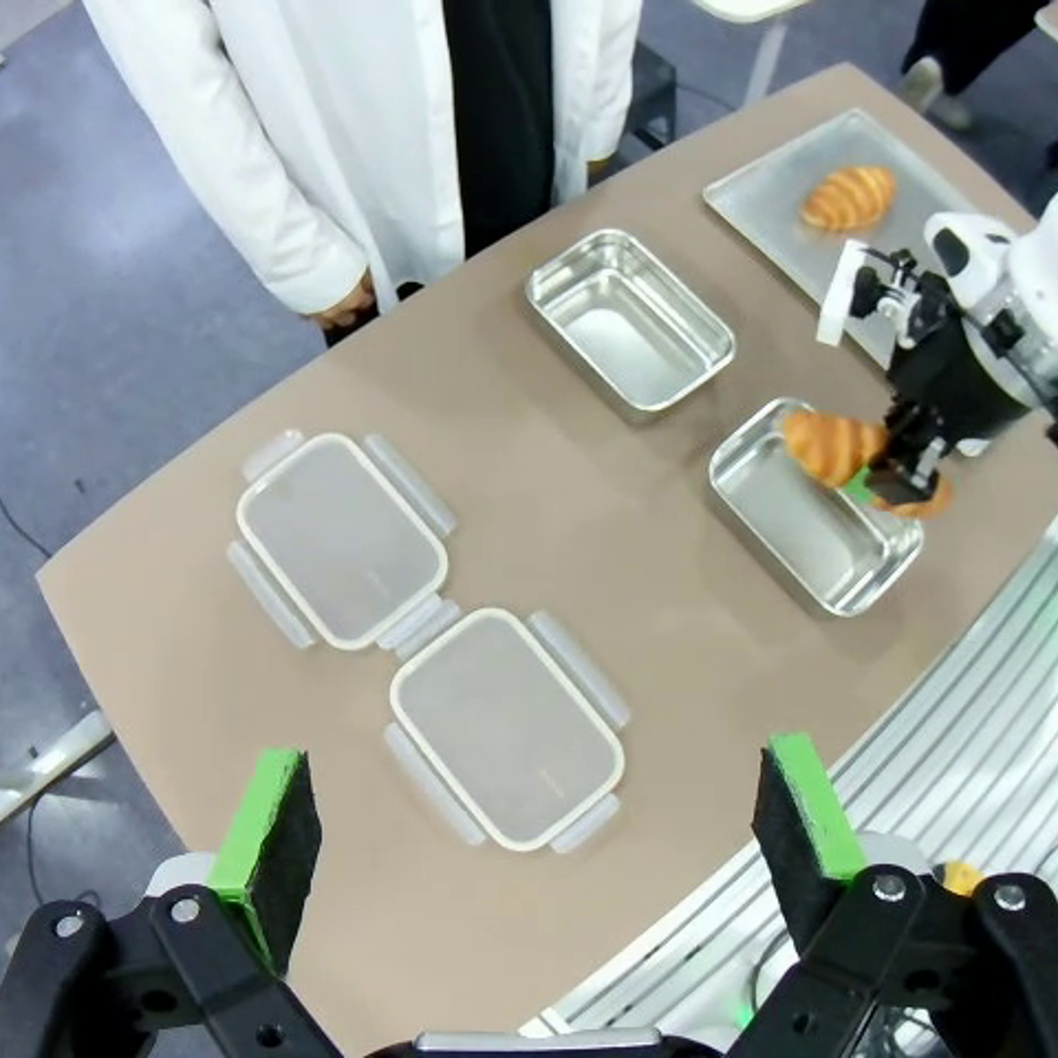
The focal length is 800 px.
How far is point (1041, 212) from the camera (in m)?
1.984
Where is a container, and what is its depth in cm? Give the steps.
Location: (633, 329)
Edge pixels: (560, 257), (693, 390)
Size in the image = sqrt((693 - 560)**2 + (390 - 257)**2) = 188 px
Physical size ~ 18.1 cm
Distance from the camera = focal length * physical size / size in the image = 800 * 18.1 / 188 = 77.0 cm
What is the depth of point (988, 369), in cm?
39.9
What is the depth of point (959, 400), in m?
0.424
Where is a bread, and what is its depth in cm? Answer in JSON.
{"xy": [854, 197], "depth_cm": 78.4}
